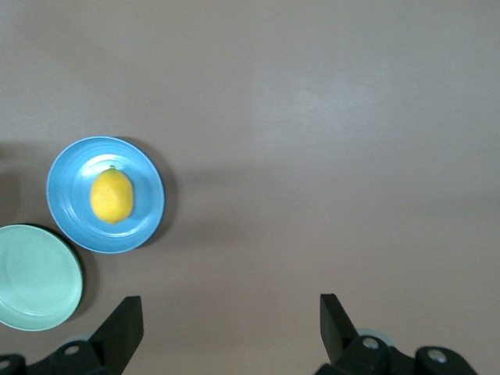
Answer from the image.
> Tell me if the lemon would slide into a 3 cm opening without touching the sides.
no
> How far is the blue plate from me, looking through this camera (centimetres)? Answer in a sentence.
From where the picture was taken, the blue plate is about 51.5 cm away.
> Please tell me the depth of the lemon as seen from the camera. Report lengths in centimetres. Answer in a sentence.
The image puts the lemon at a depth of 45.9 cm.
